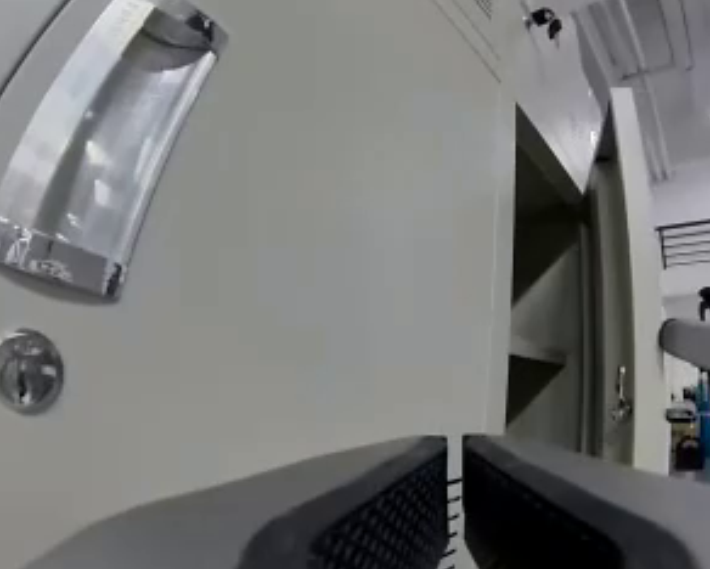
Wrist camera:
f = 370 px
(1) Report the depth value at the closed door at (234, 258).
Solution: about 13.4 cm
(2) I need to know which is nearer the camera, the spot at pixel (699, 49) or the spot at pixel (463, 560).
Solution: the spot at pixel (463, 560)
(3) nearer the camera? the spot at pixel (582, 83) or the spot at pixel (468, 156)
Solution: the spot at pixel (468, 156)
(4) How far away does the spot at pixel (567, 79) sit from the point where this was shot?
Solution: about 46.6 cm
(5) Tell me if the spot at pixel (708, 229) is nearer to the camera than 900 cm. (Y/N)
Solution: Y
